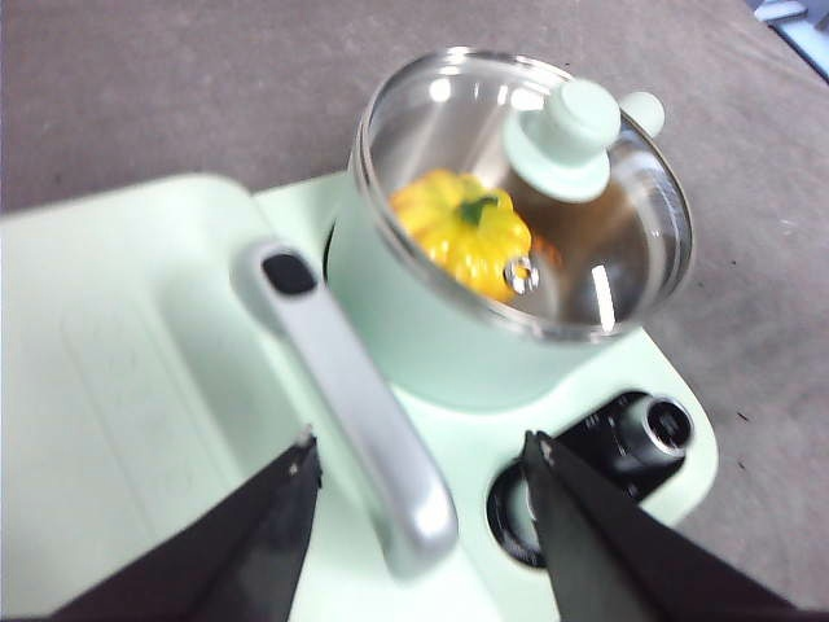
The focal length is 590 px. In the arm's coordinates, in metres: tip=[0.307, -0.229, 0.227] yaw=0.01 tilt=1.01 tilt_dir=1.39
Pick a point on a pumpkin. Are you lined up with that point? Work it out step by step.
Pumpkin: at (465, 232)
Going straight down, the gripper lands at: (341, 570)
Offset right in the picture ~ 0.043 m
Offset up in the picture ~ 0.147 m
Picture right, in the arm's axes = (cos(yaw), sin(yaw)) = (cos(0.01), sin(0.01)) = (1.000, 0.010)
Picture up, in the arm's axes = (-sin(yaw), cos(yaw)) = (-0.010, 1.000)
Move = offset right * picture right + offset up * picture up = 0.043 * (1.000, 0.010) + 0.147 * (-0.010, 1.000) = (0.042, 0.147) m
New position = tip + move = (0.307, -0.229) + (0.042, 0.147) = (0.349, -0.082) m
Distance to move = sqrt(0.042**2 + 0.147**2) = 0.153 m
Lined up (within 0.02 m)? 0.153 >= 0.02, so no
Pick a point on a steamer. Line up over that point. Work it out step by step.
Steamer: at (428, 351)
Going straight down, the gripper lands at: (341, 570)
Offset right in the picture ~ 0.029 m
Offset up in the picture ~ 0.086 m
Picture right, in the arm's axes = (cos(yaw), sin(yaw)) = (cos(0.01), sin(0.01)) = (1.000, 0.010)
Picture up, in the arm's axes = (-sin(yaw), cos(yaw)) = (-0.010, 1.000)
Move = offset right * picture right + offset up * picture up = 0.029 * (1.000, 0.010) + 0.086 * (-0.010, 1.000) = (0.028, 0.086) m
New position = tip + move = (0.307, -0.229) + (0.028, 0.086) = (0.335, -0.143) m
Distance to move = sqrt(0.028**2 + 0.086**2) = 0.090 m
Lined up before moving (within 0.02 m)? 0.090 >= 0.02, so no
